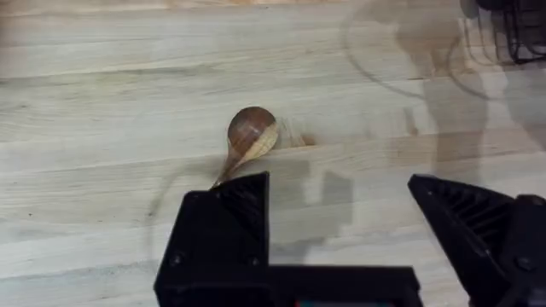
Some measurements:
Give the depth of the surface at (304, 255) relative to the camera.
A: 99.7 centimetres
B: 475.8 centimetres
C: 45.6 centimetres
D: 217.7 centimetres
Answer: C: 45.6 centimetres
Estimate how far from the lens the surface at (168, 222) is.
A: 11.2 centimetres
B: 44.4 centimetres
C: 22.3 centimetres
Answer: B: 44.4 centimetres
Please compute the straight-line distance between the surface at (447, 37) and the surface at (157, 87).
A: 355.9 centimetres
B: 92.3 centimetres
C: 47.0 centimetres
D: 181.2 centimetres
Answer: C: 47.0 centimetres
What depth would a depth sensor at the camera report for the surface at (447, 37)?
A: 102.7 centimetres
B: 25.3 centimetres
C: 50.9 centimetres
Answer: C: 50.9 centimetres
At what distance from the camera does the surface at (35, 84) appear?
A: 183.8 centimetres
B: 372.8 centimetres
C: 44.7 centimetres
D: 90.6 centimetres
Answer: C: 44.7 centimetres
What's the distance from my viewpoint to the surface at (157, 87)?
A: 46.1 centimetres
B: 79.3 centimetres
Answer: A: 46.1 centimetres
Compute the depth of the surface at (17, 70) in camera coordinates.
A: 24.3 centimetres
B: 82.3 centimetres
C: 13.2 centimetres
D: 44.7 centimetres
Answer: D: 44.7 centimetres
